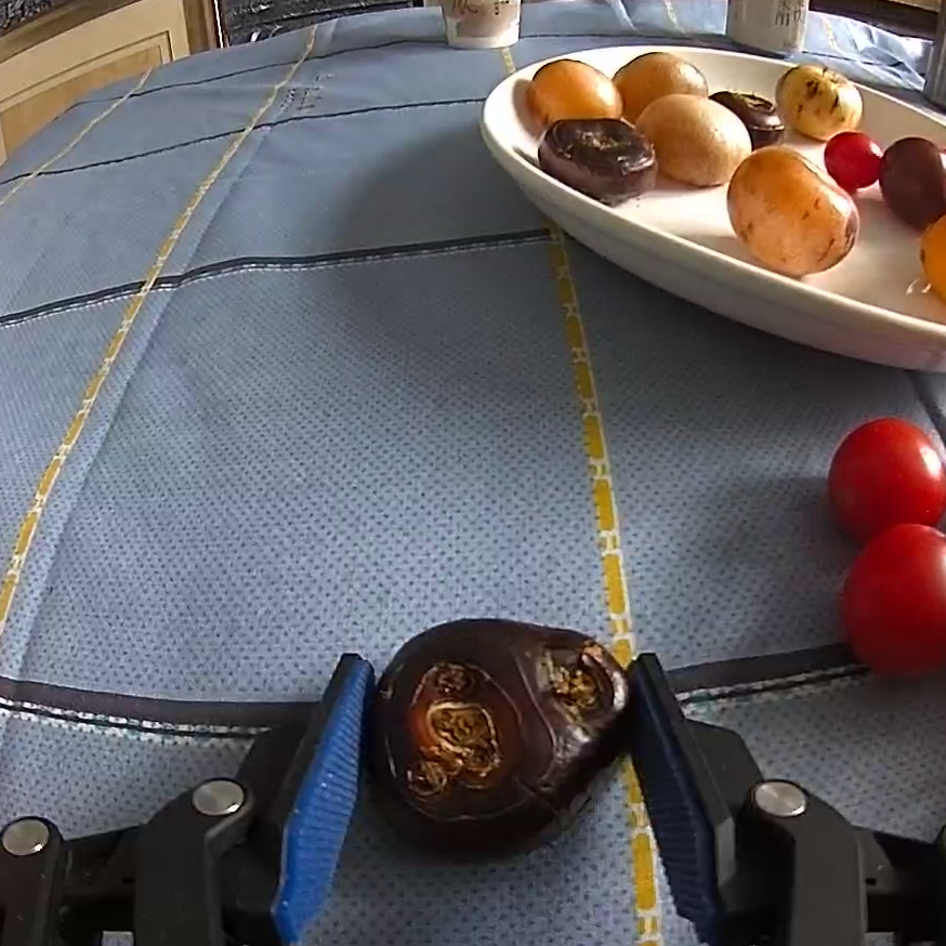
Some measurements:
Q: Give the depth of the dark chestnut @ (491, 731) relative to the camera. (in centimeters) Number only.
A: 10.1
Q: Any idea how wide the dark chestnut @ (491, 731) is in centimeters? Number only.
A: 4.0
